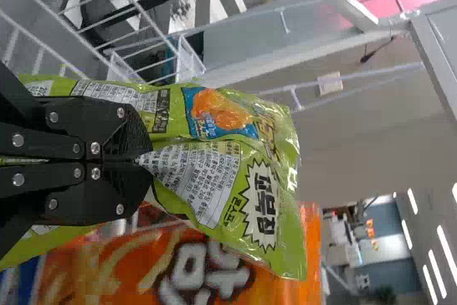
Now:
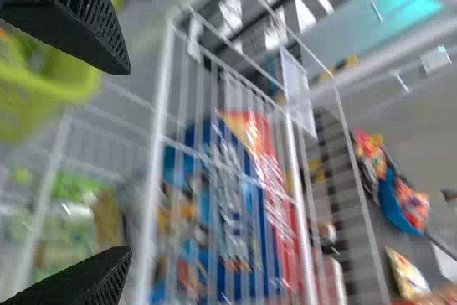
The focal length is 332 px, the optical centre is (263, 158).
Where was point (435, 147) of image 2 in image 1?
[318, 168]
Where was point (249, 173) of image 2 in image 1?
hidden
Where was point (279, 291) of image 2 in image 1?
out of view
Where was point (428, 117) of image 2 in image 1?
[316, 138]
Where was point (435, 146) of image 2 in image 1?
[318, 167]
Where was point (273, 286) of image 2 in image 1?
out of view
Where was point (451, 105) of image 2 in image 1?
[337, 130]
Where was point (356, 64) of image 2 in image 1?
[229, 69]
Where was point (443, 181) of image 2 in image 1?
[321, 200]
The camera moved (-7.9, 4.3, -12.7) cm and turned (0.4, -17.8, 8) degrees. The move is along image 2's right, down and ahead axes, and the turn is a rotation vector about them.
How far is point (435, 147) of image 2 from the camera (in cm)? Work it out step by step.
In image 1: (318, 168)
Lens distortion: small
Corrected for the turn = (318, 168) rotated by (-0.4, 17.8, -8) degrees = (435, 155)
Shift in y = 155 - 147 = 8 px, too small to triangulate
Depth by eye: about 166.9 cm
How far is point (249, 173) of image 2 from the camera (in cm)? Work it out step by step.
In image 1: hidden, so can't triangulate
Depth by eye: about 46.4 cm
